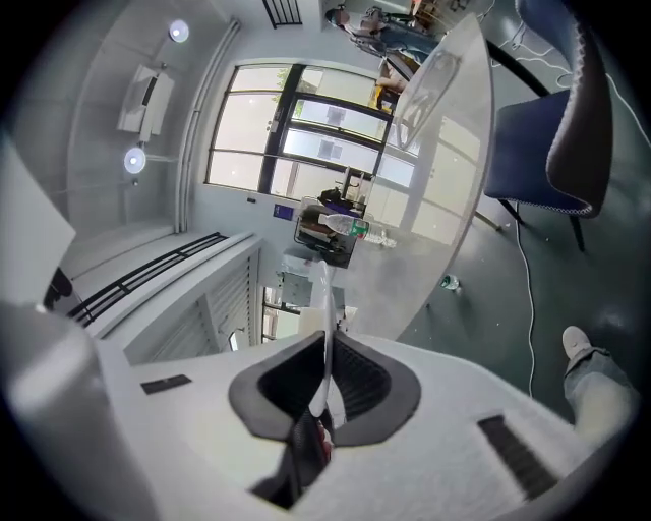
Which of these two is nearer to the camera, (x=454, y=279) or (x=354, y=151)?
(x=454, y=279)

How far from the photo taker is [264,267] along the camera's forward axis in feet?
13.622

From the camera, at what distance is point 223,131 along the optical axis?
3099 mm

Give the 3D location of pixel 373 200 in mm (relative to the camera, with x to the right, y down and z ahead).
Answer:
(249, -300, 780)

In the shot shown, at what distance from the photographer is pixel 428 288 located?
272mm

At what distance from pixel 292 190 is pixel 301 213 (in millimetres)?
836

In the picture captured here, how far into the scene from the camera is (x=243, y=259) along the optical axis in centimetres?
308.8

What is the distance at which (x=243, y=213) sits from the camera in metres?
3.635

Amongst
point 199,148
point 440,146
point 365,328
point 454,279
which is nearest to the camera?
point 440,146

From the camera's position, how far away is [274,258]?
4052 millimetres

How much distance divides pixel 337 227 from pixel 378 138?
395.5 centimetres

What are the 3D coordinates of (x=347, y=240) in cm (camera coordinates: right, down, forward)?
(47.9, -38.6, 365.0)

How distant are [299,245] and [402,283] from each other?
11.961 feet

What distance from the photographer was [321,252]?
3.612 metres

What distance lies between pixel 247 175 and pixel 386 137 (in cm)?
367.8

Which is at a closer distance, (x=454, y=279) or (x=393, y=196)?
(x=393, y=196)

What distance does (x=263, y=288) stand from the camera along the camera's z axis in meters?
4.804
